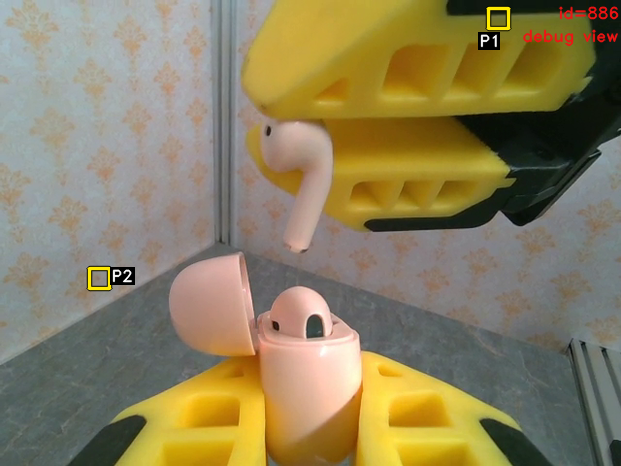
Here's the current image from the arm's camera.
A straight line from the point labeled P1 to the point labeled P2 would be 70.4 centimetres long.
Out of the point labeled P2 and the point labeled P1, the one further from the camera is the point labeled P2.
